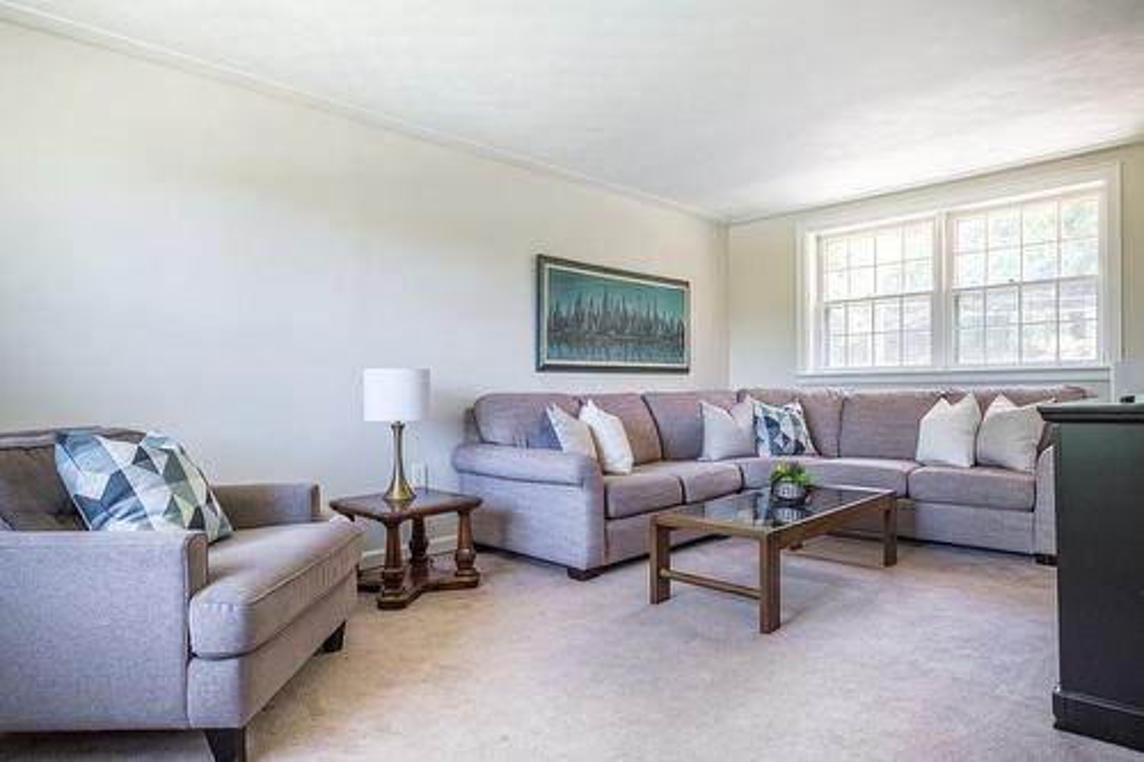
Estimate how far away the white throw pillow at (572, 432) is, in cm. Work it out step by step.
Opposite edges: (547, 406), (596, 459)
Actual size ≈ 39.3 cm
Size in the image = √((596 - 547)² + (459 - 406)²) = 72 px
Focal length ≈ 670 px
Depth = focal length × actual size / size in the image = 670 × 39.3 / 72 = 365.7 cm
